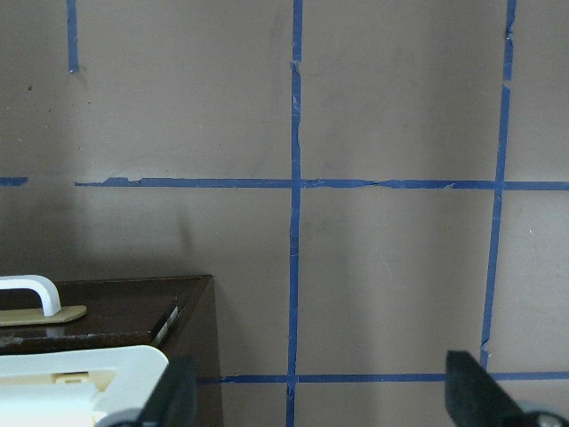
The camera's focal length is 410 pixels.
distance point <197, 292> and point <266, 293>
(in m)
=> The distance is about 0.093 meters.
So how far away from us is point <266, 293> in this picture? (in m)
=> Its depth is about 0.490 meters.
I want to know how far point <391, 21> is from point <442, 267>. (in m)
=> 0.288 meters
depth from camera for point <111, 249>
(in m)
=> The depth is 0.476 meters.
Point <424, 116> is how far from the camera? (in m)
=> It's 0.468 meters away.
